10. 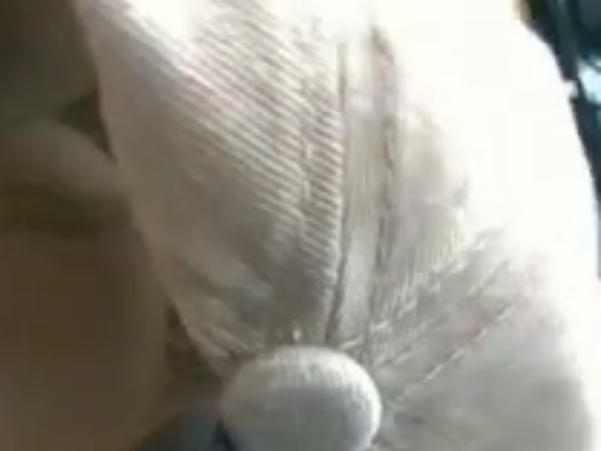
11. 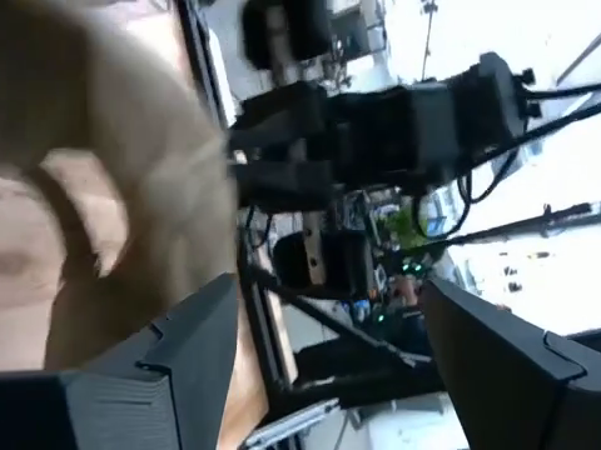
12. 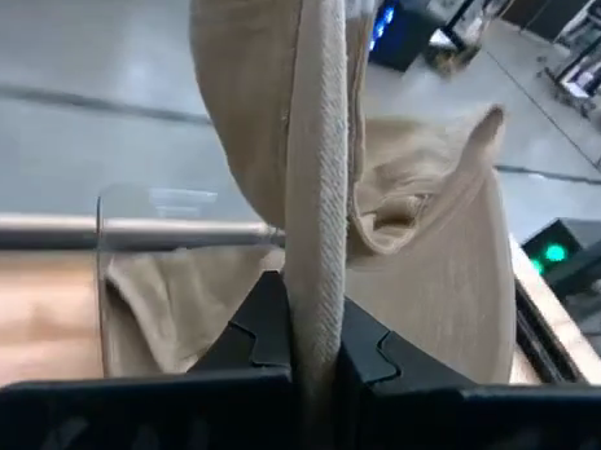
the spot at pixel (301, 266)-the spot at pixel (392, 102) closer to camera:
the spot at pixel (301, 266)
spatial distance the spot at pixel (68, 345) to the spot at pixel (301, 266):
36.6 cm
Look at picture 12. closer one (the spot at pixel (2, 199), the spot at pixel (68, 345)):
the spot at pixel (68, 345)
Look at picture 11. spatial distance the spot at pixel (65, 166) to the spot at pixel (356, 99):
28.1 cm
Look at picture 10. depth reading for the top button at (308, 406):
9.8 cm
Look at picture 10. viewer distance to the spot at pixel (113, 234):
22.0 cm
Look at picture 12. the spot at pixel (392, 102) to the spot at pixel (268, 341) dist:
346.6 cm
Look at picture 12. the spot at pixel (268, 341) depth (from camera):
6.9 cm
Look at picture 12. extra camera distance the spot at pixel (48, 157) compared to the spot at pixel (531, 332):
82.0 cm
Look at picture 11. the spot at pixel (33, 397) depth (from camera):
3.4 cm
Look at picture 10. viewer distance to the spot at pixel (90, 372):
20.4 cm
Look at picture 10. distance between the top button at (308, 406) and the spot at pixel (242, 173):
2.5 cm
